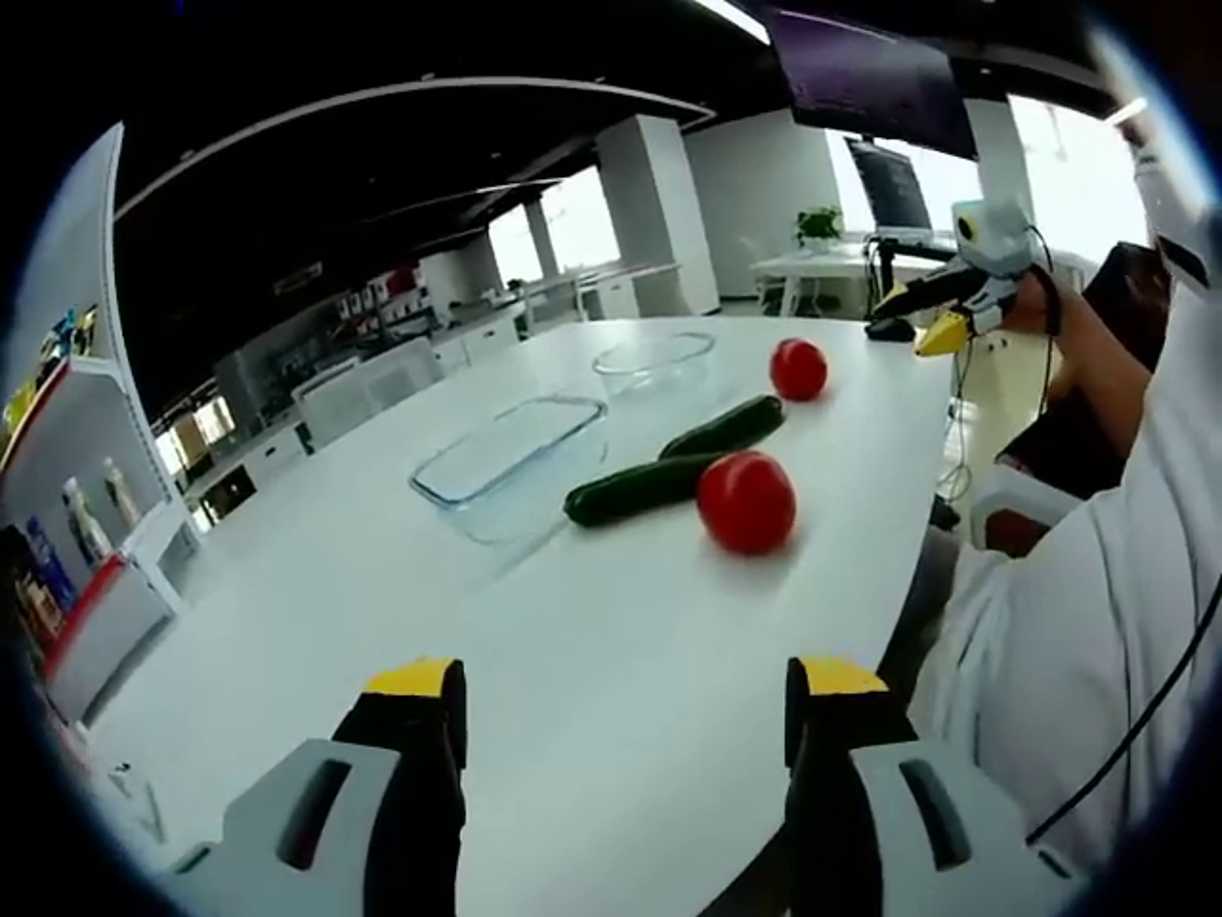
Input: What's the camera's distance to the cucumber at pixel (745,425)?
Output: 38.1 cm.
Input: Please compute the straight-line distance between the cucumber at pixel (745,425) and the red tomato at pixel (745,495).
Output: 15.8 cm.
Input: Can you estimate how wide the red tomato at pixel (745,495) actually is?
Output: 6.2 cm.
Input: From where this photo was taken, how far away is the red tomato at pixel (745,495)?
Output: 24.0 cm.
